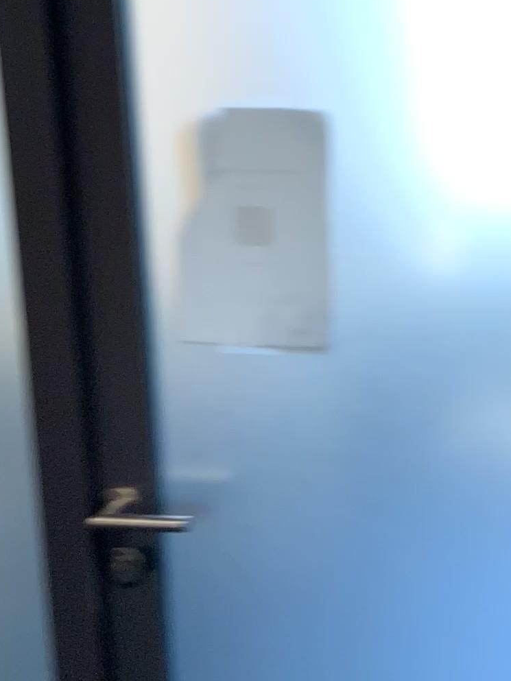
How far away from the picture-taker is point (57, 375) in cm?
146

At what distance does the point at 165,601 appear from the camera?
5.05 feet

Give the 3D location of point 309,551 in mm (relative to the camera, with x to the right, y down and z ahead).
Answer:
(70, 272, 1437)

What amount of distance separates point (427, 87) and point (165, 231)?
1.26 ft

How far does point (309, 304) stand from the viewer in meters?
1.36

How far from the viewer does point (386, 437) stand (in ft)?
4.43

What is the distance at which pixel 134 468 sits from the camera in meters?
1.47

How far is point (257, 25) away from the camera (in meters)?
1.28

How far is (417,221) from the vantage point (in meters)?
1.27

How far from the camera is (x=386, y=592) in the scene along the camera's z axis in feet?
4.61

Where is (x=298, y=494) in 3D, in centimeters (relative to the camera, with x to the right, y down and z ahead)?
(6, 20, 142)

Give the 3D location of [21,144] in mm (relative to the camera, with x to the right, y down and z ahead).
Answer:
(-295, -248, 1415)

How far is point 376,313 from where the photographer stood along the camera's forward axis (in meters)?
1.32
